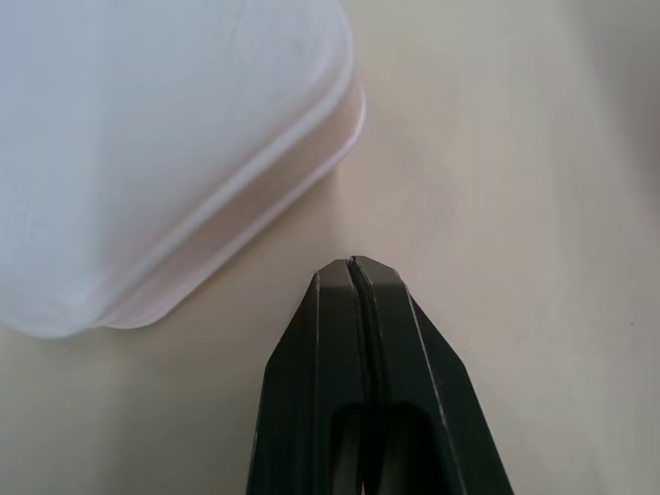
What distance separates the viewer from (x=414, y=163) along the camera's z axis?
103 millimetres

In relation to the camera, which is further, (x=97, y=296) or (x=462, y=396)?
(x=97, y=296)

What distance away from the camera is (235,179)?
88 mm

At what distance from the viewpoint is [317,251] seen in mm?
95

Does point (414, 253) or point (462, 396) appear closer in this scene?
point (462, 396)

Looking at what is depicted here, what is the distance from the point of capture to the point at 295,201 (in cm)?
9.6

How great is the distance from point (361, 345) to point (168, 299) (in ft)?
0.161

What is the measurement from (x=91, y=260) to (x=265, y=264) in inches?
1.46

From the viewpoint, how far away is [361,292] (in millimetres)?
72

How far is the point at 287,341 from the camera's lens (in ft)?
0.220

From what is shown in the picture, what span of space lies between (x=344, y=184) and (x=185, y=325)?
4.9cm

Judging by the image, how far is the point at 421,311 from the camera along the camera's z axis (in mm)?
69

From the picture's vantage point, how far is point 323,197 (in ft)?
0.318

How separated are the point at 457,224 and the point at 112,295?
3.19 inches

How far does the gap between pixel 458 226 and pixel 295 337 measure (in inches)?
2.16

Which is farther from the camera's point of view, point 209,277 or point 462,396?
point 209,277

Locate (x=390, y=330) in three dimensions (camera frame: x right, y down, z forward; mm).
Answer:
(10, 13, 63)

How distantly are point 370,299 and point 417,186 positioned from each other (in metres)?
0.045

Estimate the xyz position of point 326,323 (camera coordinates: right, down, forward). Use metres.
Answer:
(0.000, 0.012, 0.066)

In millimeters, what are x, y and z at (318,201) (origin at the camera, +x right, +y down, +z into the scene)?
(-2, -11, 97)

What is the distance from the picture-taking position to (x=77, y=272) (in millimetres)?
86
